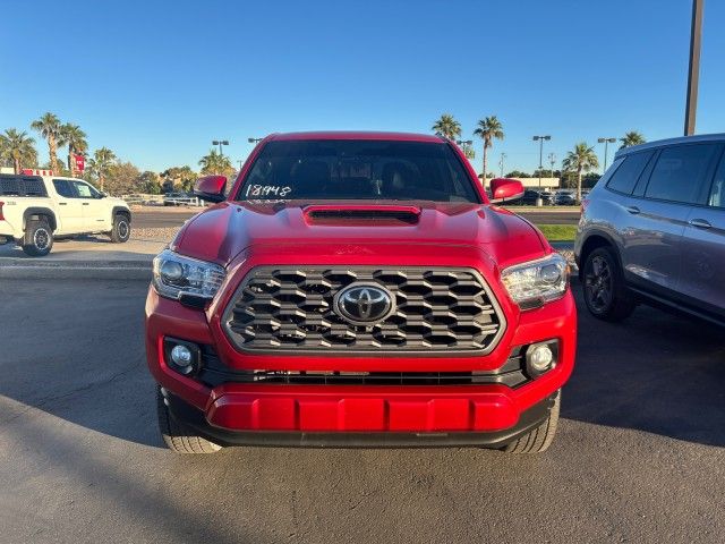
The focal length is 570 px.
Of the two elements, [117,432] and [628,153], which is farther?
[628,153]

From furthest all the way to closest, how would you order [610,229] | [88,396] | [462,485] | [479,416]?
[610,229] → [88,396] → [462,485] → [479,416]

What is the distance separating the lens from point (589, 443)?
332 cm

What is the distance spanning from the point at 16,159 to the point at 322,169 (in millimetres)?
75262

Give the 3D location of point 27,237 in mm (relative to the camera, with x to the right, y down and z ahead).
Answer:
(-6920, -714, 11797)

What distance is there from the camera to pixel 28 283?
837cm

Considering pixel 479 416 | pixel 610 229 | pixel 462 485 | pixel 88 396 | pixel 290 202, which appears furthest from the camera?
pixel 610 229

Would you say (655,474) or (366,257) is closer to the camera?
(366,257)

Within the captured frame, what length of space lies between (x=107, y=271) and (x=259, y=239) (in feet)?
22.6

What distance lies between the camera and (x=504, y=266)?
97.4 inches

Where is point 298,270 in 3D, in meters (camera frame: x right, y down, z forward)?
(-0.26, -0.01, 2.35)

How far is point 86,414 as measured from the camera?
12.2ft

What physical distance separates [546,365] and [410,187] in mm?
1791

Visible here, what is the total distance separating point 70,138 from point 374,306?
7516 centimetres

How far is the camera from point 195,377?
2.50m

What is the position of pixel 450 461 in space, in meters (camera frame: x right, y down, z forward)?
(0.48, 1.03, 3.10)

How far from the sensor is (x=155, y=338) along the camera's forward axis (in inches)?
101

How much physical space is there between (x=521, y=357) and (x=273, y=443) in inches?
44.6

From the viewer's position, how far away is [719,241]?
414 centimetres

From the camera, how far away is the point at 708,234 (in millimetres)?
4277

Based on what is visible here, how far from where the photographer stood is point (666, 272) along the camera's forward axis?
15.8ft

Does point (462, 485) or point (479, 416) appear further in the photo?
point (462, 485)

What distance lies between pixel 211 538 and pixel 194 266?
3.86 feet
